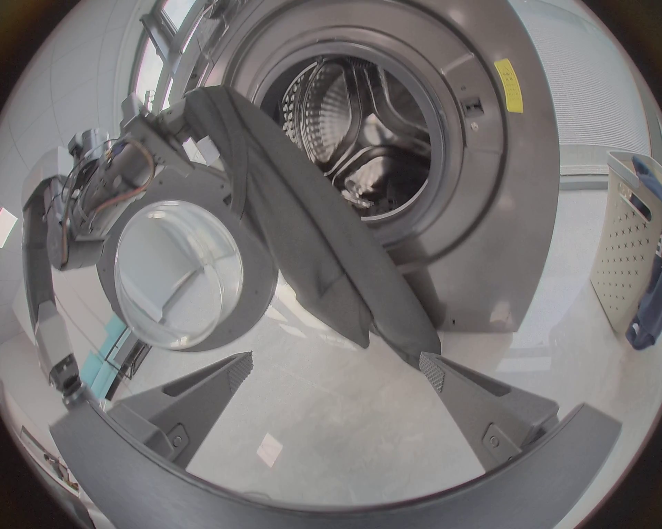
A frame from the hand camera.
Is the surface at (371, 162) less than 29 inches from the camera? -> Yep.
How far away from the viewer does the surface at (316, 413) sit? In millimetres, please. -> 402 millimetres.
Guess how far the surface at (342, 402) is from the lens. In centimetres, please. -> 40.0 centimetres.
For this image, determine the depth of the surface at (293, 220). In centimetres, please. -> 18.5 centimetres.
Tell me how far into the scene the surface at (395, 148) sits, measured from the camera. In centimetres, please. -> 41.6 centimetres.
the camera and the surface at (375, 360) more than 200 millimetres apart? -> Yep.
